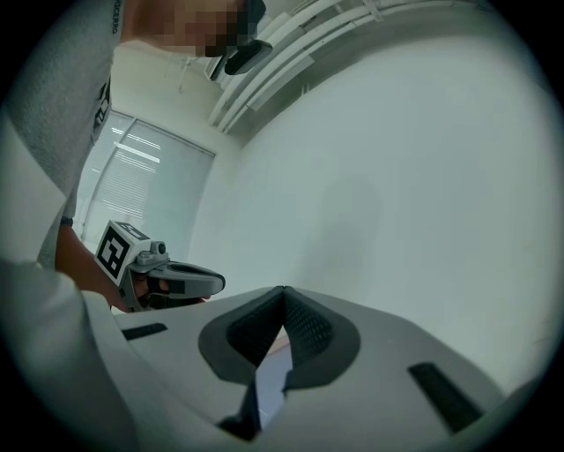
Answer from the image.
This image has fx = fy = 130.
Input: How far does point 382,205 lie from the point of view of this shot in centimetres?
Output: 35.4cm
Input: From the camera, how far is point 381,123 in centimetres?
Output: 38.1cm
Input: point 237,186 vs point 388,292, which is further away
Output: Point 237,186
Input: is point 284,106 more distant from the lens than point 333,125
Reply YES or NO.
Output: YES
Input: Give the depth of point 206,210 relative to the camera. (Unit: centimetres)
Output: 125.5cm
